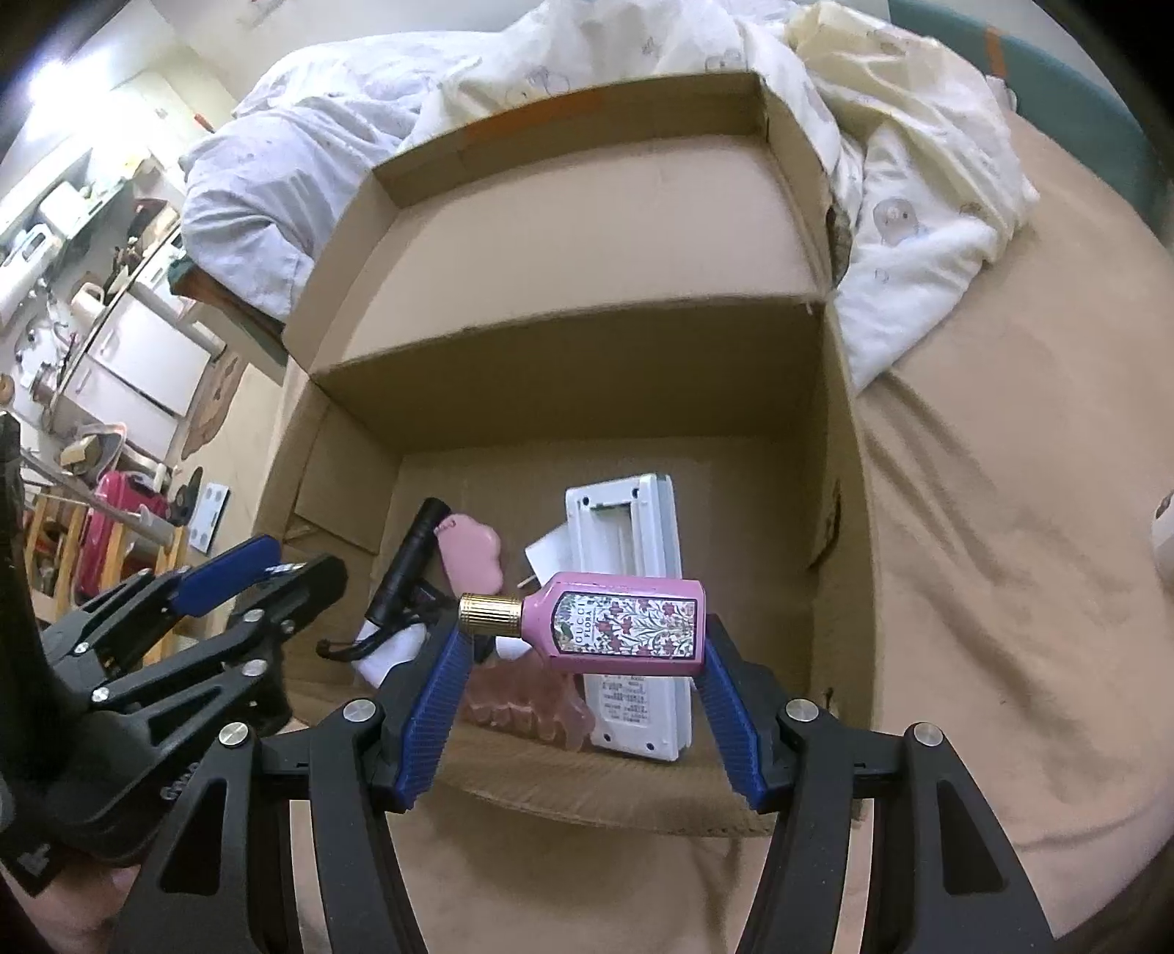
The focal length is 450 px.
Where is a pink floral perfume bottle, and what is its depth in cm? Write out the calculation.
Pixel: (624, 624)
Endpoints: (459, 617), (706, 629)
Apparent size = √((706 - 459)² + (629 - 617)²) = 247 px
Physical size ≈ 6.2 cm
Distance = focal length · physical size / apparent size = 450 · 6.2 / 247 = 11.3 cm
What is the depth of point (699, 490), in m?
0.241
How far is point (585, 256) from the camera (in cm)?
18.9
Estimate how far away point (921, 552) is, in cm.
18.5
